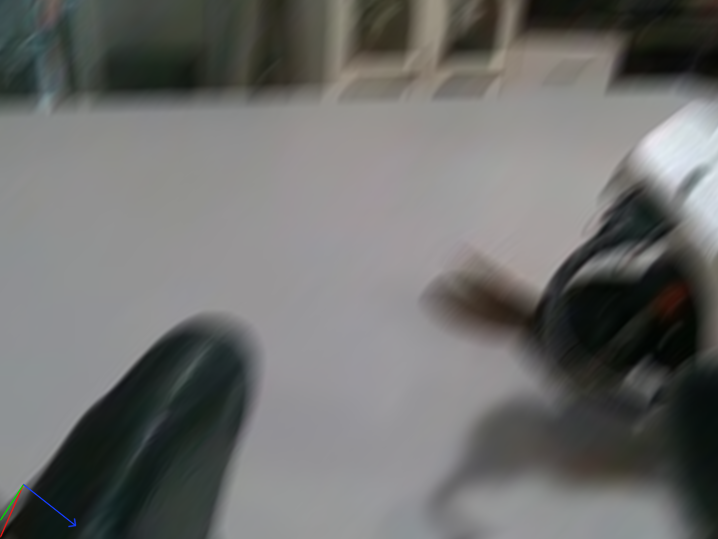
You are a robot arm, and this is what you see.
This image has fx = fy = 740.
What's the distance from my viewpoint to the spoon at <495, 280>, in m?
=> Around 0.36 m.
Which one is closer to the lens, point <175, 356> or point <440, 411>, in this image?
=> Point <175, 356>.
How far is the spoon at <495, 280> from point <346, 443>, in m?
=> Around 0.14 m.
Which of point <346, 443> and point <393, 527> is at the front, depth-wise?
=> Point <393, 527>.
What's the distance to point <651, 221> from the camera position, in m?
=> Around 0.25 m.
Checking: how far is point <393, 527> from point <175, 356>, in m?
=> Around 0.15 m.
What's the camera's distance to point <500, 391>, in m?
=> Around 0.28 m.
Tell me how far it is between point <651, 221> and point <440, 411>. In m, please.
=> Around 0.10 m.
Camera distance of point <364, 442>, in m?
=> Around 0.25 m.
